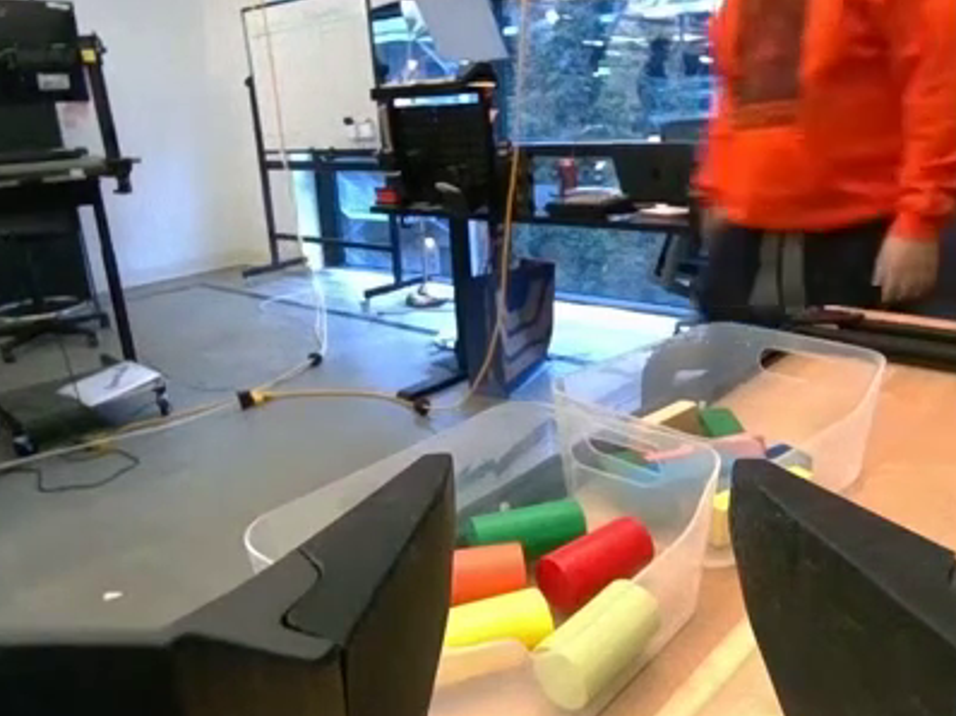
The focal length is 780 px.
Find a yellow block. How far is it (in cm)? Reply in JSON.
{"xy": [601, 640], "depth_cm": 32.9}
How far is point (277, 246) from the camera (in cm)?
512.4
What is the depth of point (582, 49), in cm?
353.8
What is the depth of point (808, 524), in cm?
8.3
